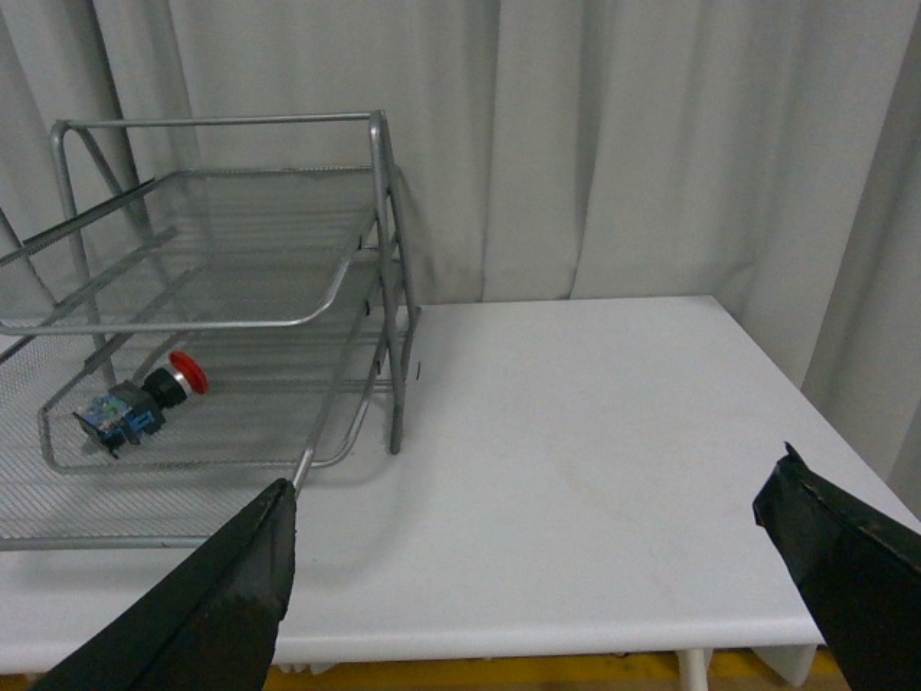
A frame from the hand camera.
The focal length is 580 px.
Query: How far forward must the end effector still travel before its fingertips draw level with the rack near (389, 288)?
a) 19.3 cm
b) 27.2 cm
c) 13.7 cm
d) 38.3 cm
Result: d)
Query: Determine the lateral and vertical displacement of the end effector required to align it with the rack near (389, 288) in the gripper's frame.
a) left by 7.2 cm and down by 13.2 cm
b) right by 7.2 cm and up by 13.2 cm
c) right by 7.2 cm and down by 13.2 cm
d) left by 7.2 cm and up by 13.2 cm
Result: a)
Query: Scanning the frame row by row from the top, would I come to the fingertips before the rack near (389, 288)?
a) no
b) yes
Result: a)
